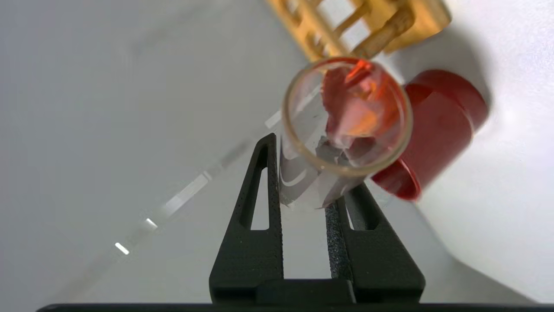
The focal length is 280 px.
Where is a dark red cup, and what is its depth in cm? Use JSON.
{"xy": [436, 130], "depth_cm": 20.8}
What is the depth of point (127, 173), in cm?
36.6
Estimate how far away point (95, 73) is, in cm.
34.4
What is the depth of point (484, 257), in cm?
39.7
